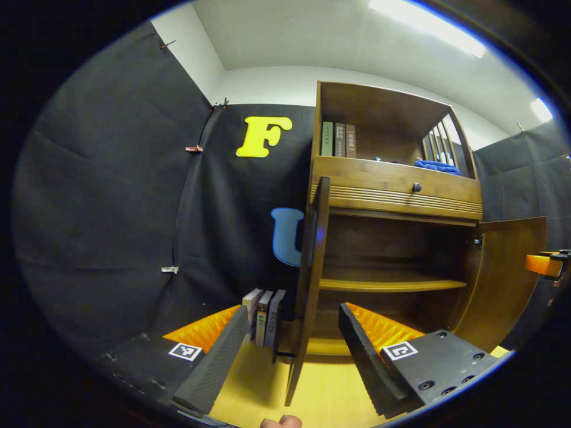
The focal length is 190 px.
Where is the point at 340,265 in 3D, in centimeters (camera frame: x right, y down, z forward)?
(24.5, 26.1, 79.5)

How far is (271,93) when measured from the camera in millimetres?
1175

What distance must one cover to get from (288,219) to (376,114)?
745mm

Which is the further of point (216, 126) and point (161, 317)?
point (216, 126)

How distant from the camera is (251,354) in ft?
1.688

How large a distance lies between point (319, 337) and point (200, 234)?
30.74 inches

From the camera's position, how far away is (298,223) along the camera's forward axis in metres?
0.927

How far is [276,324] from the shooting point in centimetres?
57.9

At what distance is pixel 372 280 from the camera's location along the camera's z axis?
0.504m

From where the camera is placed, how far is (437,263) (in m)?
0.577

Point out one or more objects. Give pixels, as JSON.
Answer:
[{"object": "light wood floor", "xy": [323, 392]}]

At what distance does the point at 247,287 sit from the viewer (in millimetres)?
909

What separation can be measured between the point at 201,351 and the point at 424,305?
91.3 cm

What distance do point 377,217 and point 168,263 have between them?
0.914 m

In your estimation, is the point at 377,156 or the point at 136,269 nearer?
the point at 136,269

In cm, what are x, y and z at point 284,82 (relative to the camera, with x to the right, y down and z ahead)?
(-2.4, -122.0, 121.0)

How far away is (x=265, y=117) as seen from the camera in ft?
3.457
